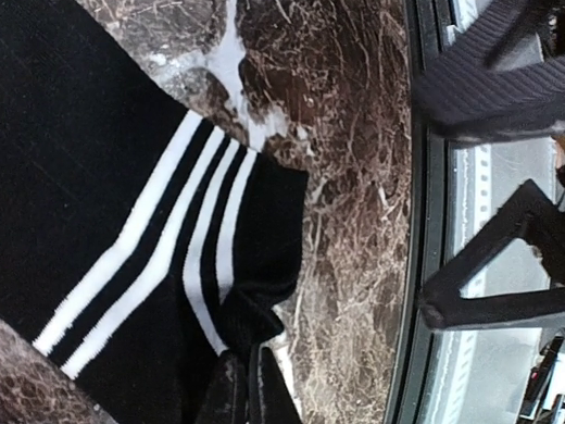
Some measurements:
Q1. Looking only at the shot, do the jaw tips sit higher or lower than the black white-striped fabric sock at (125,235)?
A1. lower

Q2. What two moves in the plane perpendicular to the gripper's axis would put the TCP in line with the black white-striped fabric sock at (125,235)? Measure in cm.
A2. 3.2 centimeters left; 3.0 centimeters up

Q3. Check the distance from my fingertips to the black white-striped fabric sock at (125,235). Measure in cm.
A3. 4.6 centimeters

